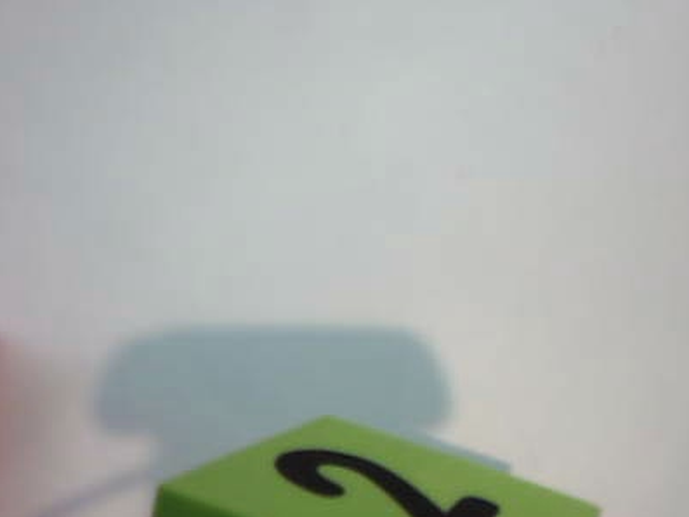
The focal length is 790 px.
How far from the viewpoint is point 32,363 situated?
8.12 inches

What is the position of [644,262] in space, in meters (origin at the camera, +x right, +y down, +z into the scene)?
(0.076, 0.001, 0.195)

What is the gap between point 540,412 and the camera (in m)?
0.189

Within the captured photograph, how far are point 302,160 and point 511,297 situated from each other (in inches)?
2.58

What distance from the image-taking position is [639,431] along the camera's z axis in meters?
0.185

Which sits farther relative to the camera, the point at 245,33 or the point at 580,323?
the point at 245,33

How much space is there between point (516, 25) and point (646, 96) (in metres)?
0.040

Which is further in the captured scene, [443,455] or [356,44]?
[356,44]

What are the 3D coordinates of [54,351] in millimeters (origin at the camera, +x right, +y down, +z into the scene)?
(-72, 24, 206)

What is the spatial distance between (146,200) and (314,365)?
6.3 cm

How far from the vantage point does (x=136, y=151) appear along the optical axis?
218 mm

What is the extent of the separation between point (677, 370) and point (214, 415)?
11.5 cm

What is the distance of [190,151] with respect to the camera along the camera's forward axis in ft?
0.709

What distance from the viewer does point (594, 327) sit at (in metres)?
0.192

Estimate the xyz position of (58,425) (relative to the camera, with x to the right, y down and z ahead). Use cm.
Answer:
(-7.0, 4.2, 20.1)

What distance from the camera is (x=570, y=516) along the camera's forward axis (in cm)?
11.8

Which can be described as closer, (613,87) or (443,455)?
(443,455)

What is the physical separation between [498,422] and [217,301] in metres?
0.077

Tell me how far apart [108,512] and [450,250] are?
0.105 meters

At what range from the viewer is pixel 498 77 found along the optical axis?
0.211 meters

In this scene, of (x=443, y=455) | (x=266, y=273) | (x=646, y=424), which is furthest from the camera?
(x=266, y=273)

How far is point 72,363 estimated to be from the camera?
20.5cm

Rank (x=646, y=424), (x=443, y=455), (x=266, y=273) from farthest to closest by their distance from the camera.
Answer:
(x=266, y=273), (x=646, y=424), (x=443, y=455)
